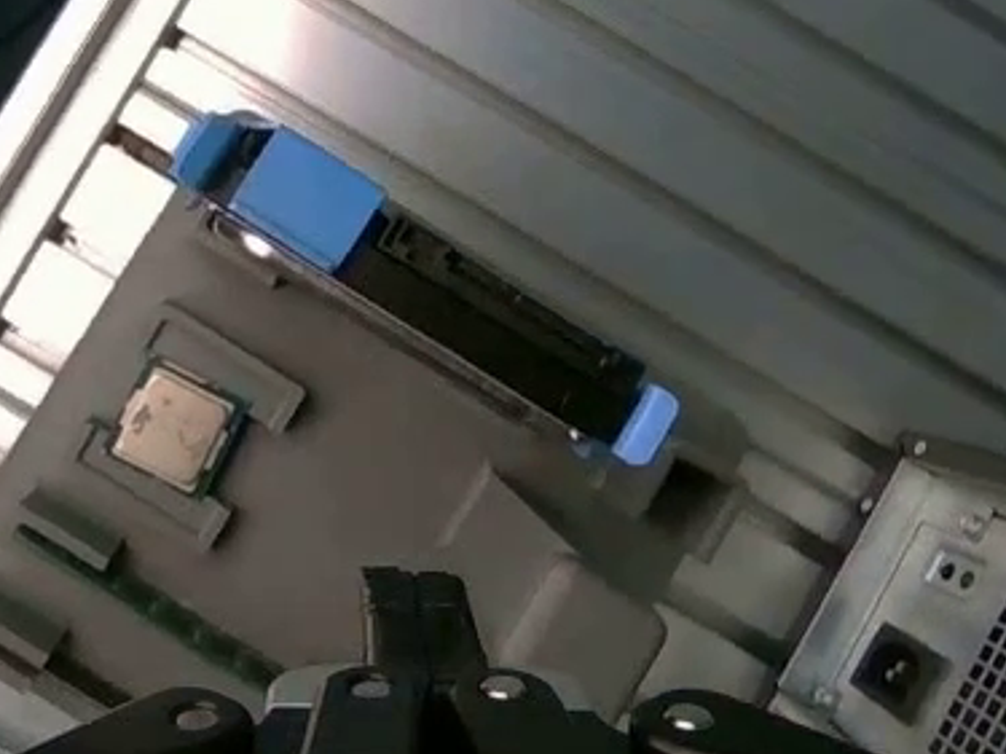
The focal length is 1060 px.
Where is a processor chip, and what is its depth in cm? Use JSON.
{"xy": [173, 430], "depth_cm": 35.2}
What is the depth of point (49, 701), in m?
0.35
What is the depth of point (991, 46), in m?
0.39
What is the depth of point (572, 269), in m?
0.38
